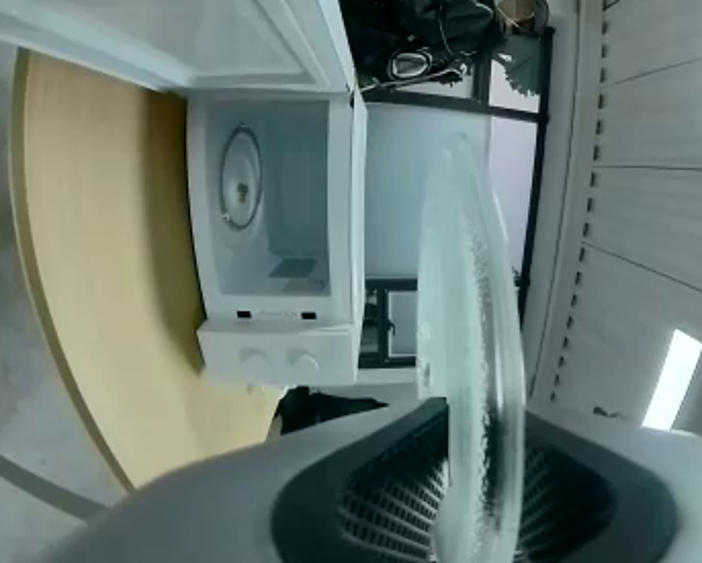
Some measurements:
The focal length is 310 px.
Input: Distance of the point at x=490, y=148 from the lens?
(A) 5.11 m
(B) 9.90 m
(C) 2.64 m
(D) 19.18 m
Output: C
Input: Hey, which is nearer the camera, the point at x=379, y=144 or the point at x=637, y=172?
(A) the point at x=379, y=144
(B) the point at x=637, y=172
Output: B
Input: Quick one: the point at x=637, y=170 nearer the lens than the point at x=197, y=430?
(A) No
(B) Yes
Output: A
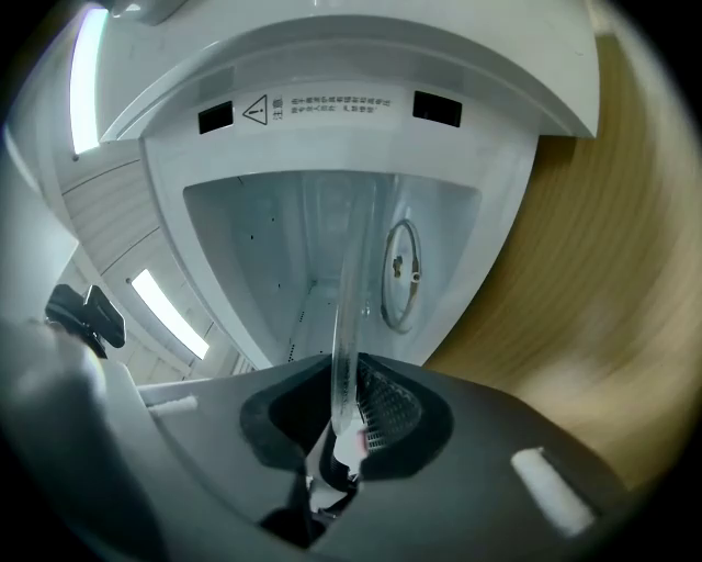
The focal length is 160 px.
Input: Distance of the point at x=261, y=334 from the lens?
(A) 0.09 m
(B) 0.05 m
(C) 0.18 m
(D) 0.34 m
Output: C
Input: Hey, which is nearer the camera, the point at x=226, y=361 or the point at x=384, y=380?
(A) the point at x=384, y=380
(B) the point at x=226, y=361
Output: A
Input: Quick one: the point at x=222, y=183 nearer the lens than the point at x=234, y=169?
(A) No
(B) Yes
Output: A
